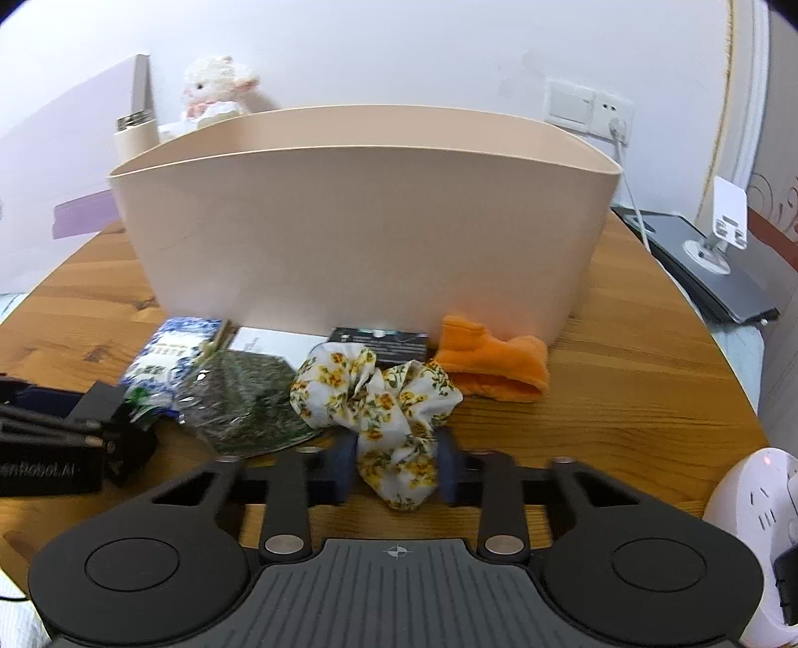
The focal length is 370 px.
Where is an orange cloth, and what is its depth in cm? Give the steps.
Position in the image: (492, 363)
Endpoints: (437, 348), (549, 380)
Size in the image = √((549 − 437)² + (380 − 348)²) = 116 px
Real size ≈ 6.1 cm
Distance = focal length × real size ÷ size in the image = 370 × 6.1 ÷ 116 = 19.5 cm
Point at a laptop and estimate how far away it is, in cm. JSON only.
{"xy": [678, 248], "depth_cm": 46.3}
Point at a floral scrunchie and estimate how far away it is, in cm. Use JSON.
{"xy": [378, 399], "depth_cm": 13.3}
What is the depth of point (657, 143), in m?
0.51
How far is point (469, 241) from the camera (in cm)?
16.2
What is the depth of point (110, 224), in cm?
41.2
